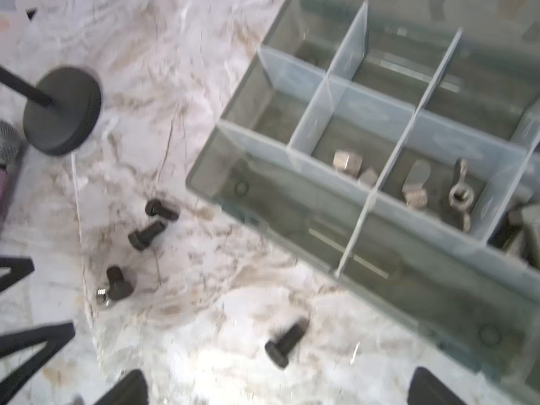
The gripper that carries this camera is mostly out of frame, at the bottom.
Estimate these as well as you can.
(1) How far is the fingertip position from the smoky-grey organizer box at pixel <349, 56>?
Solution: approximately 24.0 cm
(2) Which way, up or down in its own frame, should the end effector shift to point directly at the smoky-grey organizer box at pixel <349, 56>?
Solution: up
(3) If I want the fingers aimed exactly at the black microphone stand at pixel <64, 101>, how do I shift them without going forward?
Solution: left 27.3 cm, up 6.3 cm
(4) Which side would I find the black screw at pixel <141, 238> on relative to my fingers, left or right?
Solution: left
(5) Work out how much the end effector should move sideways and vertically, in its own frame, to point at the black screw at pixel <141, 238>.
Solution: left 14.5 cm, down 5.2 cm
